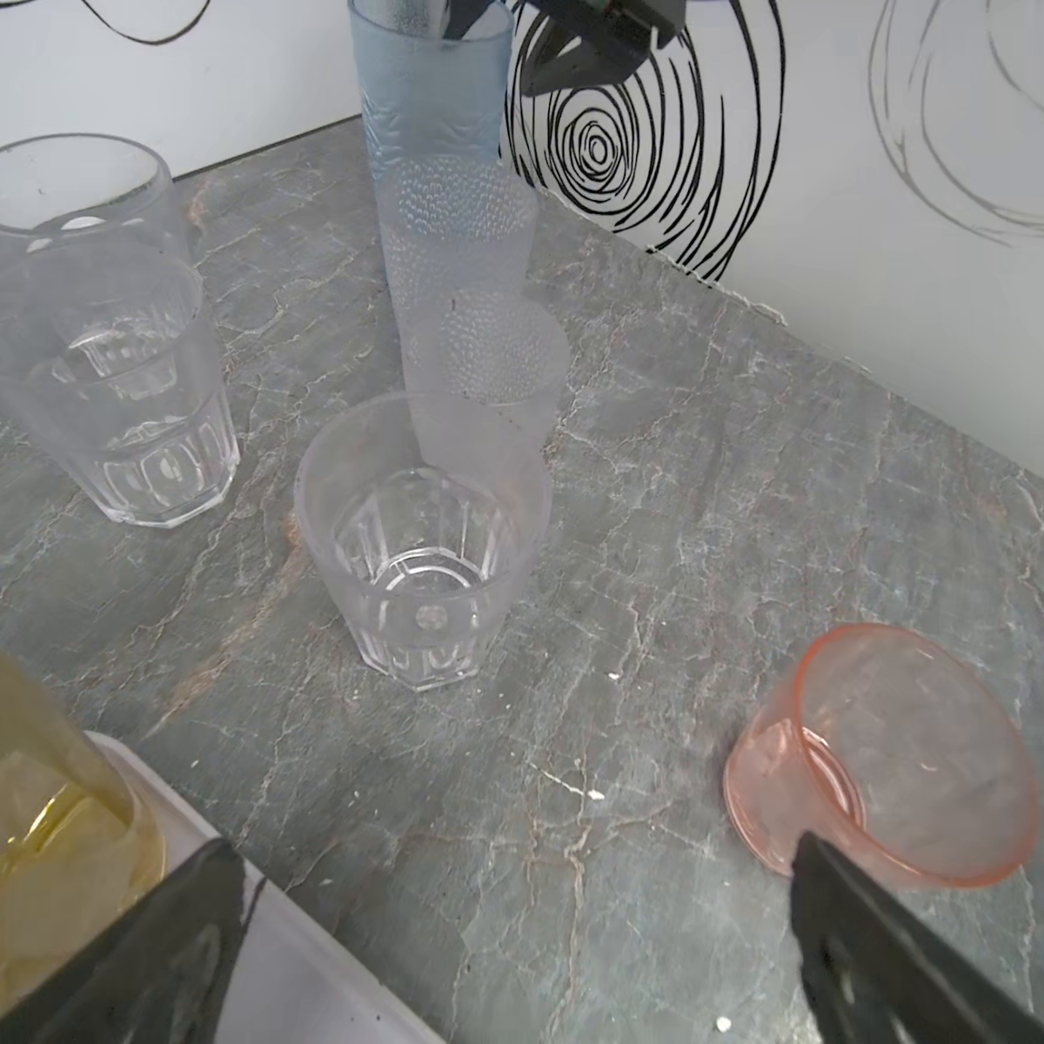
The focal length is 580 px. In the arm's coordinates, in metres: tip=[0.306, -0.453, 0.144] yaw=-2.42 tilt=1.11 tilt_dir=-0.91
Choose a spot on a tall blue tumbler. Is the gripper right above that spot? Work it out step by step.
Tall blue tumbler: at (429, 67)
Spot straight below the gripper: (467, 939)
Gap right in the picture ≈ -0.041 m
Gap up in the picture ≈ 0.312 m
Picture right, in the arm's axes = (cos(yaw), sin(yaw)) = (cos(-2.42), sin(-2.42)) = (-0.751, -0.661)
Picture up, in the arm's axes = (-sin(yaw), cos(yaw)) = (0.661, -0.751)
Move = gap right × picture right + gap up × picture up = -0.041 × (-0.751, -0.661) + 0.312 × (0.661, -0.751) = (0.237, -0.207) m
Goal = tip + move = (0.306, -0.453) + (0.237, -0.207) = (0.543, -0.660) m
Distance to move = √(0.237² + (-0.207)²) = 0.315 m
Lined up (within 0.02 m)? 0.315 ≥ 0.02, so no
